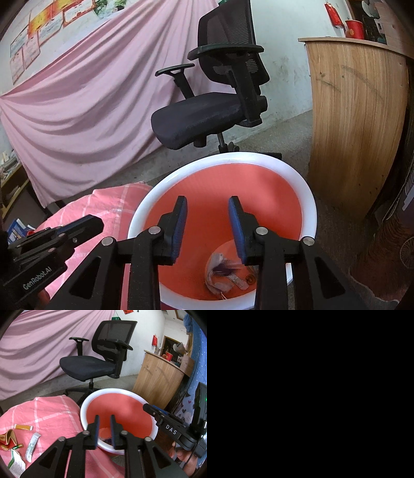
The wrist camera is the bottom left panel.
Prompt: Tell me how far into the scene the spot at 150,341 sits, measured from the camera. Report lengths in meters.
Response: 1.657m.

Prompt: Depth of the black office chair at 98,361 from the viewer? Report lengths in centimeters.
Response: 62.2cm.

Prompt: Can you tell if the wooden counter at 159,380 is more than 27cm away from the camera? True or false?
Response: True.

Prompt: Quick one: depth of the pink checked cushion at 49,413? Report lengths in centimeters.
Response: 18.3cm.

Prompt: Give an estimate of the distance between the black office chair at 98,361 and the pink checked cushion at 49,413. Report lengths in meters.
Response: 0.568m.

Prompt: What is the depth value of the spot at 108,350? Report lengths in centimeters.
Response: 69.4cm.

